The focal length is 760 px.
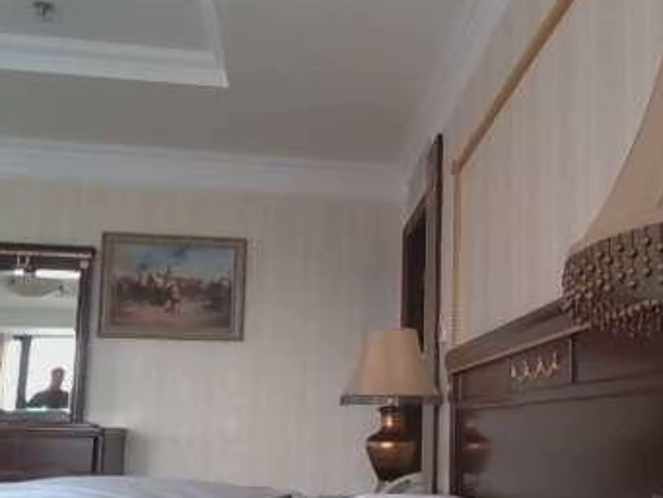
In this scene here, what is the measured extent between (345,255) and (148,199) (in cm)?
118.3

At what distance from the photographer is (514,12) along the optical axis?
2458 millimetres

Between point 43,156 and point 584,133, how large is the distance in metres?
3.715

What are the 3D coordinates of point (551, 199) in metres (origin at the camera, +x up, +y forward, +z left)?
(0.130, 1.939, -0.569)

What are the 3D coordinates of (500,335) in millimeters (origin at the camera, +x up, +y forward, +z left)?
(-245, 2120, -482)

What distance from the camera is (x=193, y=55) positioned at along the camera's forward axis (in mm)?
3803

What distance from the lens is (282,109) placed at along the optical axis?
13.339ft

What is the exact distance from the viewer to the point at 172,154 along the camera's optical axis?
186.87 inches

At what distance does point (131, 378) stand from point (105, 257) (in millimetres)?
710

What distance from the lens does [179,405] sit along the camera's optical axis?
4.423 metres

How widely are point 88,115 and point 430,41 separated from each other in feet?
6.372

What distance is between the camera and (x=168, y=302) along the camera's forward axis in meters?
4.548

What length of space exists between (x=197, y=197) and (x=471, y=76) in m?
2.143

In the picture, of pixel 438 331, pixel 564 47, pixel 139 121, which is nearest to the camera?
pixel 564 47

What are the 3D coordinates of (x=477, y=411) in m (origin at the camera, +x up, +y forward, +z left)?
(-0.526, 2.397, -0.472)

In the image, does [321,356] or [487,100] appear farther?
[321,356]

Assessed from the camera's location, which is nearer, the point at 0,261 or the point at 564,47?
the point at 564,47

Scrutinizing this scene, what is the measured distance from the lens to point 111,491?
1.469 m

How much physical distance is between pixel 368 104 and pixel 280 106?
0.445 meters

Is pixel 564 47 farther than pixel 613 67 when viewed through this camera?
Yes

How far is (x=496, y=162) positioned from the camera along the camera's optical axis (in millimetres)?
2552

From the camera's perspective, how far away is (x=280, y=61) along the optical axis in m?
3.549

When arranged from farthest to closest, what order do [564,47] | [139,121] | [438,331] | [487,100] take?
1. [139,121]
2. [438,331]
3. [487,100]
4. [564,47]
